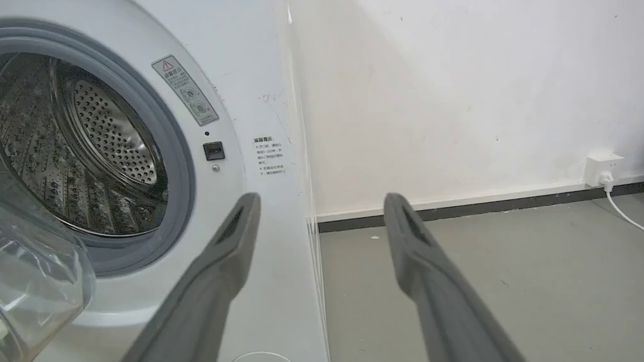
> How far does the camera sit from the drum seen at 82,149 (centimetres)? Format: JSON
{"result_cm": 69.4}
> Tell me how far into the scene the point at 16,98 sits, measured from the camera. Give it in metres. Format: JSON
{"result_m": 0.544}
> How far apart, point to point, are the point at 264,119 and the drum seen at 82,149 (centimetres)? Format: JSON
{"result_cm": 60.4}
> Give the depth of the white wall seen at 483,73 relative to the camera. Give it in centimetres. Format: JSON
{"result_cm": 78.4}
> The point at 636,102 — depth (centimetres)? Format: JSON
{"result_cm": 84.0}
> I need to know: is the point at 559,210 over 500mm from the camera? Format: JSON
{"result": true}
